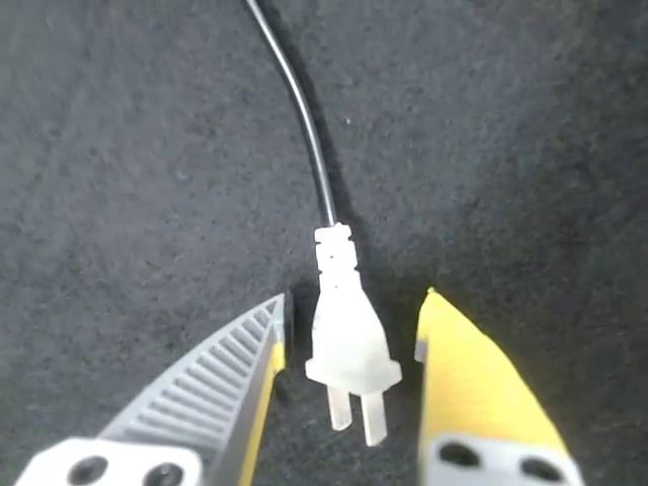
Question: Distance from camera to the white two-prong plug near <349, 345>: does it exceed 200 millimetres? Reply YES or NO.
Answer: NO.

Question: Distance from camera to the point at <180, 90>: does it exceed 200 millimetres? Reply YES or NO.
Answer: NO.

Question: Distance from camera to the point at <252, 114>: does it exceed 180 millimetres? Reply YES or NO.
Answer: NO.

Question: Distance from camera to the point at <43, 289>: does it exceed 200 millimetres? Reply YES or NO.
Answer: NO.

Question: Distance from camera to the point at <387, 324>: does it exceed 230 millimetres? Reply YES or NO.
Answer: NO.

Question: Distance from camera to the point at <369, 152>: does it exceed 300 millimetres? Reply YES or NO.
Answer: NO.

Question: From this vantage point, how far off is the point at <135, 111> (mm)?
Answer: 113 millimetres.

